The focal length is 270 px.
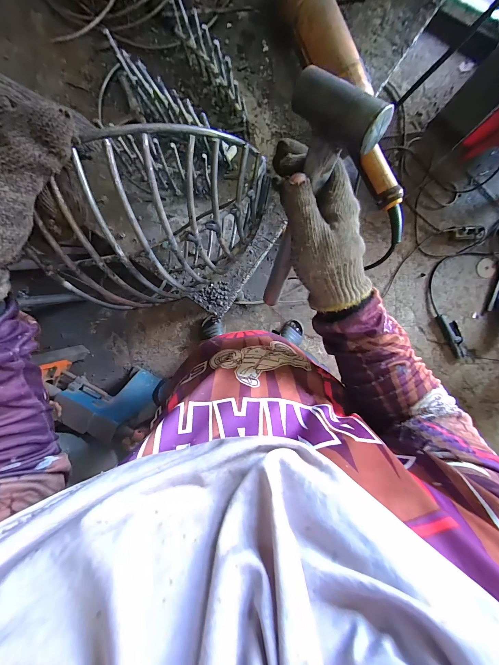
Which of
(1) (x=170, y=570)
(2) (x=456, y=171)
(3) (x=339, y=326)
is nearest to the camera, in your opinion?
(1) (x=170, y=570)

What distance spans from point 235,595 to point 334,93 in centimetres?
31.6

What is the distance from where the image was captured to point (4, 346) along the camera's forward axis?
214 mm

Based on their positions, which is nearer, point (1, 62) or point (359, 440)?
point (359, 440)

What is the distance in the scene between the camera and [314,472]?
195 mm

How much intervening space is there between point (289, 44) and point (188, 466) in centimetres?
57.9

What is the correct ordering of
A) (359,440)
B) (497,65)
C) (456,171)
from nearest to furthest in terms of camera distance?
1. (359,440)
2. (497,65)
3. (456,171)

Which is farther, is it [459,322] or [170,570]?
[459,322]

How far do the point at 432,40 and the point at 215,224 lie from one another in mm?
1661

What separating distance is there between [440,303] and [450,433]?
1.24 metres

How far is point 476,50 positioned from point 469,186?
1.579 feet

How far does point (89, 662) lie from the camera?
12.3cm

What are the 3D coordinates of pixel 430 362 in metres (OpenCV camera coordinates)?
(0.867, 0.142, 1.306)

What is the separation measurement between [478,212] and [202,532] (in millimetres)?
1654

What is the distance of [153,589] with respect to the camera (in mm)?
145

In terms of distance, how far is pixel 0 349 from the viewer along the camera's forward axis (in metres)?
0.21

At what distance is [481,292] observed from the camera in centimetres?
125.7

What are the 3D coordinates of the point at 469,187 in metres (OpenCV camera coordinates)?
(0.993, -0.655, 1.229)

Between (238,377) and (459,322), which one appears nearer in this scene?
(238,377)

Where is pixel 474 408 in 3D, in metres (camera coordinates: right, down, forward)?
(1.086, 0.367, 1.315)

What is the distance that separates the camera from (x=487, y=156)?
114.7cm

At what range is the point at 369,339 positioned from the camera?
286 millimetres

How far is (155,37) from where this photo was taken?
40.7 cm
